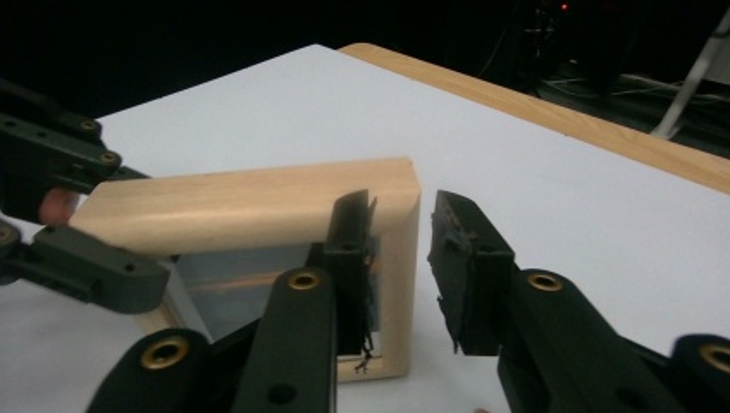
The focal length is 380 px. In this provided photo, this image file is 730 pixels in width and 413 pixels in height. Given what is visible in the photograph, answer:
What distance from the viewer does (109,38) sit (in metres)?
0.727

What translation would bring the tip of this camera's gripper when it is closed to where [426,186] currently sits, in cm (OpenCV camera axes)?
(4.4, -2.3, 20.9)

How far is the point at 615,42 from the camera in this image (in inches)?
60.11

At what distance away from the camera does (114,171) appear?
155 mm

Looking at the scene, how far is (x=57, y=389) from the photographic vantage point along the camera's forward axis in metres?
0.203

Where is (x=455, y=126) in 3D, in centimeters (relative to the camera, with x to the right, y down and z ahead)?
(9.6, -8.4, 39.3)

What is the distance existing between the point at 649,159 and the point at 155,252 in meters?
0.439

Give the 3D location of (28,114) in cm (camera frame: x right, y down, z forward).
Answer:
(-13.8, -3.8, 15.2)

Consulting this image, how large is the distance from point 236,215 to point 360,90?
0.371 m

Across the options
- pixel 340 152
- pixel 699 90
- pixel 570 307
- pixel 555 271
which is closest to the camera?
pixel 570 307

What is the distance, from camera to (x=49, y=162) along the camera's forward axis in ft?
0.484

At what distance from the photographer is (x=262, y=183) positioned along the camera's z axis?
0.459 feet

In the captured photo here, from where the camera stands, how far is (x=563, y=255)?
10.24 inches

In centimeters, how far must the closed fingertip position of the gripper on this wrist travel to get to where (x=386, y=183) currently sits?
1.7

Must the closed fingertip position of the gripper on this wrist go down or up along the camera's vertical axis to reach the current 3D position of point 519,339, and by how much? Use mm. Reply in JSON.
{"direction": "down", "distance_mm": 18}

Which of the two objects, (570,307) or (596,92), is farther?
(596,92)

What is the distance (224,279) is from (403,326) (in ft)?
0.263

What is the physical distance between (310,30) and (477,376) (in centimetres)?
112.6

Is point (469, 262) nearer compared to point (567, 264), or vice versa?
point (469, 262)

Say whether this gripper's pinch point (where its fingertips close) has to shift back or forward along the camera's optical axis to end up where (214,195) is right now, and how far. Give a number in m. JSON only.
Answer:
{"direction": "forward", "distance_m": 0.022}

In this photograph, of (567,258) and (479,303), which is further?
(567,258)

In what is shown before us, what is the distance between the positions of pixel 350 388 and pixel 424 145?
0.241 m

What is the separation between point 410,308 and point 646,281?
0.181m

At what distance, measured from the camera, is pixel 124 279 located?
0.387ft

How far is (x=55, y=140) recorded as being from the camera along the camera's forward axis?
0.147 meters

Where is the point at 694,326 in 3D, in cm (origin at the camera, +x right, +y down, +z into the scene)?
(19.4, 7.1, 21.8)

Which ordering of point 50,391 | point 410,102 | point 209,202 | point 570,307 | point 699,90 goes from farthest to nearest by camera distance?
point 699,90, point 410,102, point 50,391, point 209,202, point 570,307
